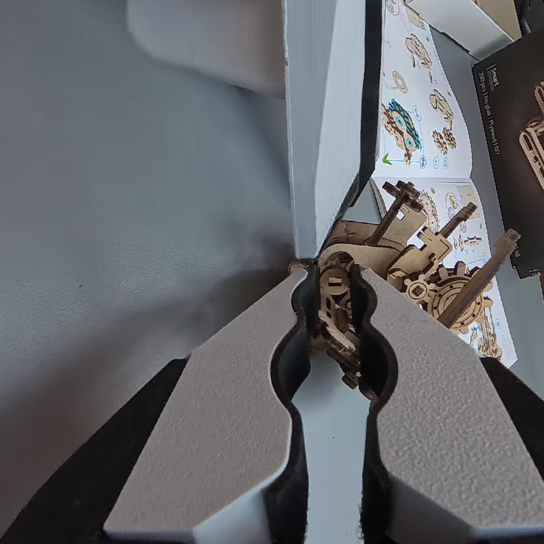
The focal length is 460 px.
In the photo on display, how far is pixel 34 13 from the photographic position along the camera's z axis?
0.16m

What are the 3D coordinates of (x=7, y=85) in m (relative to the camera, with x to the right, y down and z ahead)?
(-0.073, -0.052, 0.150)

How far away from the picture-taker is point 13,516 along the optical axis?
12.2 centimetres

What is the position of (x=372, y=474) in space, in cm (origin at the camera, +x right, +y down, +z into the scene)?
(1.6, 3.3, 6.9)

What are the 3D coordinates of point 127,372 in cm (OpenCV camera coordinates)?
(-4.3, 3.2, 14.9)

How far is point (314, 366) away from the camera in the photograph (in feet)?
0.66

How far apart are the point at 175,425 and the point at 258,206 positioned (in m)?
0.13

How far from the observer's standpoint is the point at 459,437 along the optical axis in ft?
0.23

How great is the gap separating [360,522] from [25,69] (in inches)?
8.14

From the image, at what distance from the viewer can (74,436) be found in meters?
0.14

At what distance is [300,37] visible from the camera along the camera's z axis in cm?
10.3

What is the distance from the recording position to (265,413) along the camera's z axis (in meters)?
0.08

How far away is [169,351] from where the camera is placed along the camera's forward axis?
0.16 m

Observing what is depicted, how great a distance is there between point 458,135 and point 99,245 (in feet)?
0.92

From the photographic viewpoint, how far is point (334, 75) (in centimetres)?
10.6
